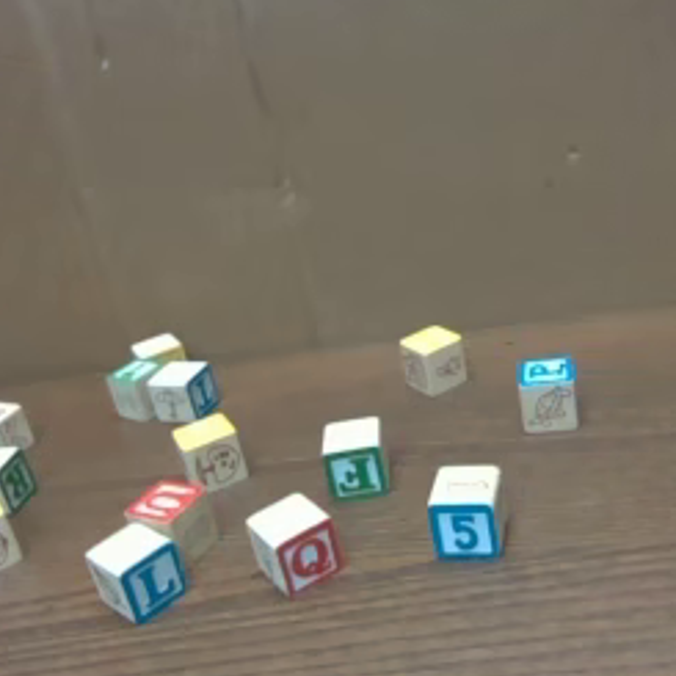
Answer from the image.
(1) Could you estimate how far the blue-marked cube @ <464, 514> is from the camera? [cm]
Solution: Somewhere near 39.4 centimetres.
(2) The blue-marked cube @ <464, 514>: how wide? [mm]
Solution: Around 33 millimetres, I'd say.
